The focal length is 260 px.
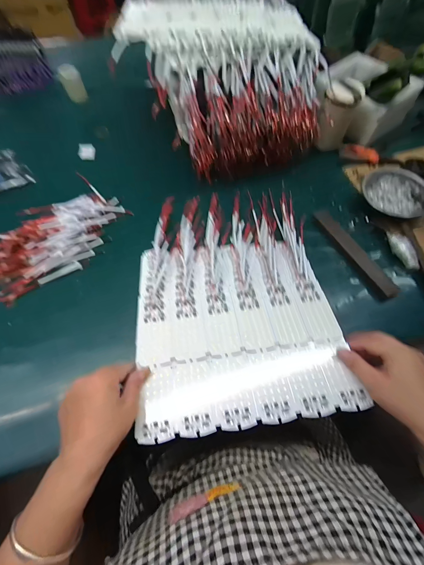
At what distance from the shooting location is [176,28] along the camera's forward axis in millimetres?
518

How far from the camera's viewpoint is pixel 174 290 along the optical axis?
43.9cm

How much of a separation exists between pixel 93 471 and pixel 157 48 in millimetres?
662

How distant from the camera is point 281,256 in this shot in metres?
0.486

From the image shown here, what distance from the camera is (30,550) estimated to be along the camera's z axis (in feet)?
0.756

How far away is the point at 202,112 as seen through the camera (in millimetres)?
524

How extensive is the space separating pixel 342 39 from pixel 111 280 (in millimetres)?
868

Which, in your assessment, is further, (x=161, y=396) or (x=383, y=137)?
(x=383, y=137)

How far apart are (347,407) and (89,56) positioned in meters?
1.097

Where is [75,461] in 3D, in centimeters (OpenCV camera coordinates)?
(-13.5, 17.7, 25.9)

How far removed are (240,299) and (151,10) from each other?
0.643 metres

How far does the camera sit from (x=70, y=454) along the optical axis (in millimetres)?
263

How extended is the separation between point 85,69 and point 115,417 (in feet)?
3.147

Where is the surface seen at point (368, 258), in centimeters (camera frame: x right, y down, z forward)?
(28.5, -4.3, 47.8)

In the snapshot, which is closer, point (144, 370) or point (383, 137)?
point (144, 370)

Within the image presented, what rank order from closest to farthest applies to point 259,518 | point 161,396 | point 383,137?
1. point 259,518
2. point 161,396
3. point 383,137

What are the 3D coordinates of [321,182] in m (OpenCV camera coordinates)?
(0.249, -0.228, 0.595)

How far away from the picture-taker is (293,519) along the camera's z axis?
0.224 m

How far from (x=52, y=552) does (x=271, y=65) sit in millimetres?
720

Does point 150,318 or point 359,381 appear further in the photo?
point 150,318

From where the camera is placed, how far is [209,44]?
486 millimetres

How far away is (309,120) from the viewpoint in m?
0.549

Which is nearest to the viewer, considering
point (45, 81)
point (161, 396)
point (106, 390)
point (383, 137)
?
point (106, 390)
